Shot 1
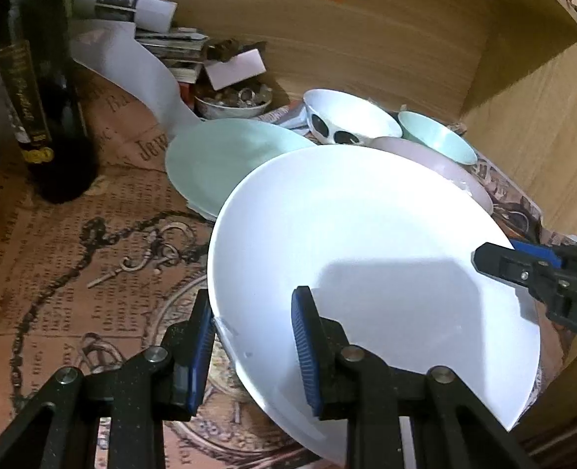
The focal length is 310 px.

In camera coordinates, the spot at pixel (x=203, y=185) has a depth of 28 cm.
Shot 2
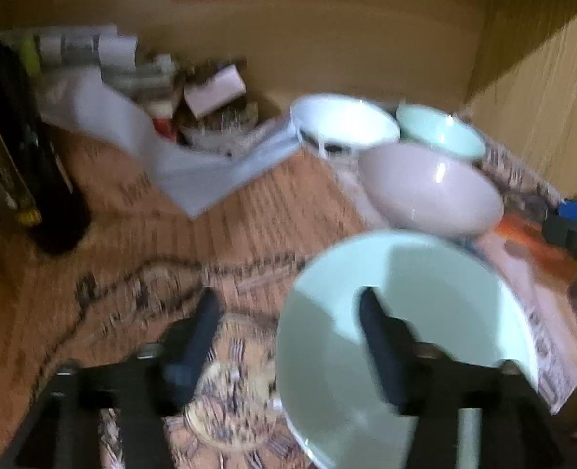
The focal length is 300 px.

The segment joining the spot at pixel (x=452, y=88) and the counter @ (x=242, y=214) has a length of 46 cm.
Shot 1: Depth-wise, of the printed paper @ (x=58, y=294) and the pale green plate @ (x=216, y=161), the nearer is the printed paper.
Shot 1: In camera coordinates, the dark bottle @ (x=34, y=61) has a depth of 14 cm.
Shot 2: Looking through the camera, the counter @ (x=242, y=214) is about 29 cm away.
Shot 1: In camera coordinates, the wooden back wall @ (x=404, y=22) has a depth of 38 cm.
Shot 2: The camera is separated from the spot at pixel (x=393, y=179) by 31 cm.
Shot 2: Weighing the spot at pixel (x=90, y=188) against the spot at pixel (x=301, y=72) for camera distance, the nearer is the spot at pixel (x=90, y=188).
